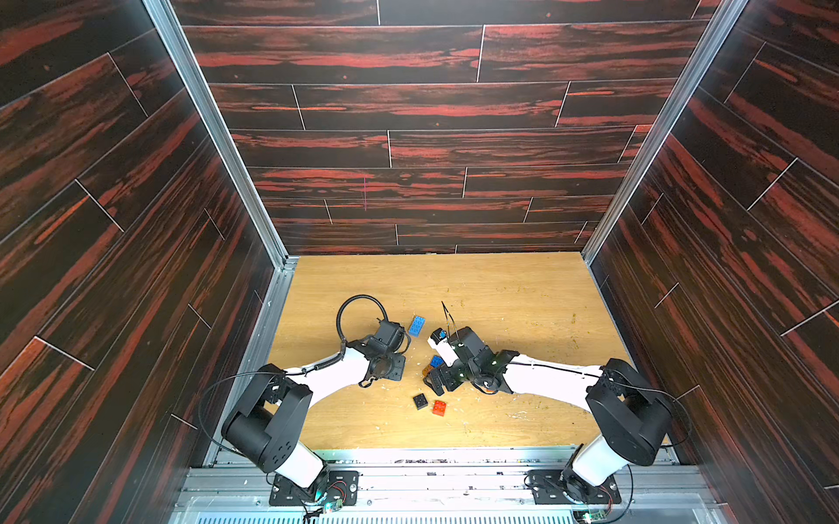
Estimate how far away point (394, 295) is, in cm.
112.4
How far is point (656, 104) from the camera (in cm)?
83.3
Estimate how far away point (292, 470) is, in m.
0.562
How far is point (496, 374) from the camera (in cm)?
63.1
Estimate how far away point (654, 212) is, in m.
0.907
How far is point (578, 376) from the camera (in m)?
0.512
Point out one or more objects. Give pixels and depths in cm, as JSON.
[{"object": "red orange lego brick", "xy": [439, 408], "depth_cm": 85.7}, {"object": "aluminium front rail frame", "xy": [399, 484], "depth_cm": 76.9}, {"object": "black lego brick", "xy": [419, 400], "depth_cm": 87.1}]
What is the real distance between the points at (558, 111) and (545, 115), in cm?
3.4
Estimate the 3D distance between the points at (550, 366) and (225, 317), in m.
0.873
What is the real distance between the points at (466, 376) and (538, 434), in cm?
28.4
